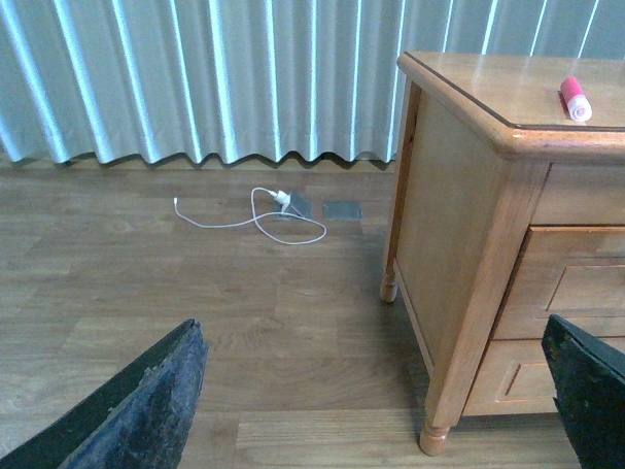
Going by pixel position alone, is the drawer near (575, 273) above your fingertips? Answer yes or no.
yes

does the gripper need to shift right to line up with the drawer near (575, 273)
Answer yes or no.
yes

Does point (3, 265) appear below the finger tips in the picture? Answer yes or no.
no

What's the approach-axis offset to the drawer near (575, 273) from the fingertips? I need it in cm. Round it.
about 28 centimetres

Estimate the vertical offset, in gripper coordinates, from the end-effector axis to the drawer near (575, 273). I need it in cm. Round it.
down by 16 centimetres

